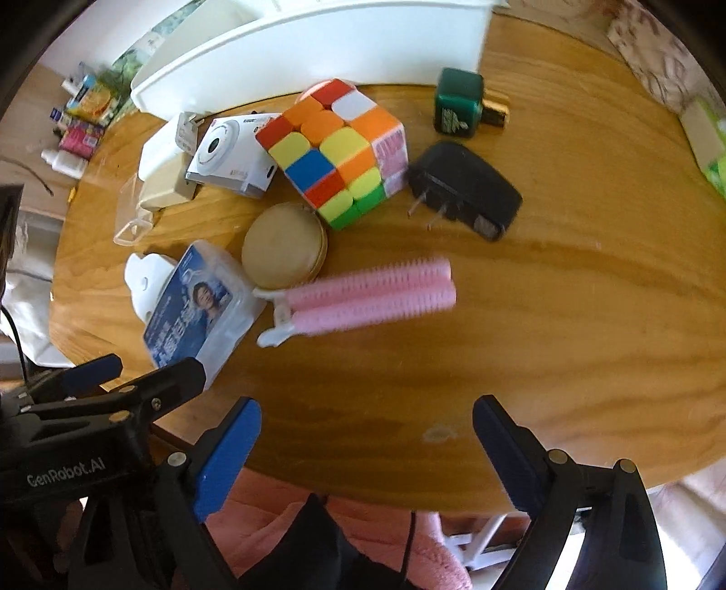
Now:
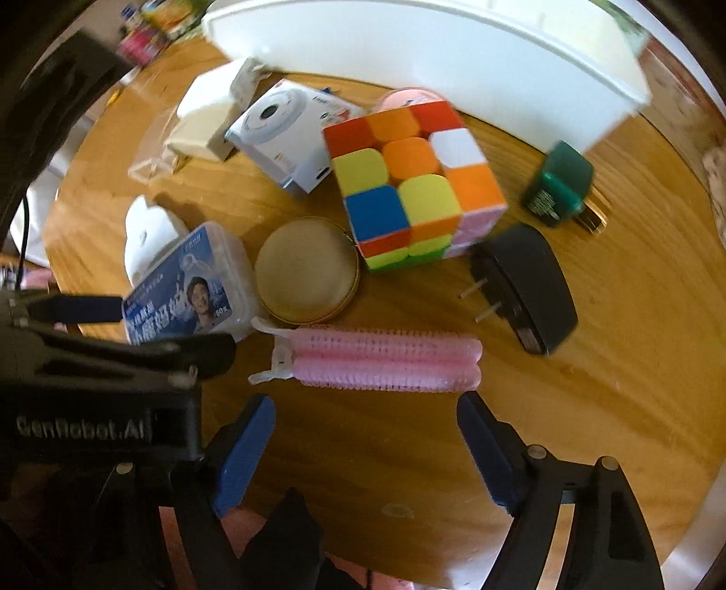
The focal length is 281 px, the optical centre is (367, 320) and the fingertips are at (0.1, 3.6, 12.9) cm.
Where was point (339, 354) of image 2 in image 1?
[329, 301]
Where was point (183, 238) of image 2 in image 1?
[179, 263]
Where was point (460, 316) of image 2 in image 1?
[420, 234]
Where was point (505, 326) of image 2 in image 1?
[461, 227]
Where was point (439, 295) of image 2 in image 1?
[396, 223]
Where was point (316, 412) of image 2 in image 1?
[327, 360]
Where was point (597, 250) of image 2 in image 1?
[523, 142]
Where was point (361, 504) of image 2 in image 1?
[401, 438]
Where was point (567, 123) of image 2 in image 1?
[444, 52]
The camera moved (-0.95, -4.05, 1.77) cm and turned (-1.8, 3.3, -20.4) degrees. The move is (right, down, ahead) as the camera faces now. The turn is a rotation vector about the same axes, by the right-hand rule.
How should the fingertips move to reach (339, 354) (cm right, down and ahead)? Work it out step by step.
Match in image 1: (329, 301)
Lens distortion: small
With the camera's turn undone = (329, 301) rotated by (1.8, -3.3, 20.4) degrees = (323, 277)
Disparity in y = 277 − 354 = -77 px
Pixels from centre = 277 − 320 = -43 px
Depth = (focal length × move down − pixels from centre × move ahead) ÷ disparity = (281 × (-4.05) − (-43) × 1.77) ÷ (-77) = (-1138.05 − (-76.11)) ÷ (-77) = -1061.94 ÷ (-77) = 13.8 cm
Right of the camera = (x − centre x) × depth ÷ focal length = (339 − 367) × 13.8 ÷ 281 = -1.4 cm
Down from the camera = (y − centre y) × depth ÷ focal length = (354 − 320) × 13.8 ÷ 281 = 1.7 cm
From the fingertips = (right, down, depth) − fingertips = (-1.4, 1.7, 13.8) − (0.1, 3.6, 12.9) = (-1.5, -1.9, 0.9) cm
Between the fingers? maybe
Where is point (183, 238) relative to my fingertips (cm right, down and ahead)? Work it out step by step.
Match in image 1: (179, 263)
Lens distortion: too large to triangulate
Depth ≈ 15.2 cm
Right of the camera ≈ -12.2 cm
Down from the camera ≈ -5.5 cm
From the fingertips = (right, down, depth) − fingertips = (-12.2, -5.5, 15.2) − (0.1, 3.6, 12.9) = (-12.3, -9.1, 2.3) cm
Between the fingers? no
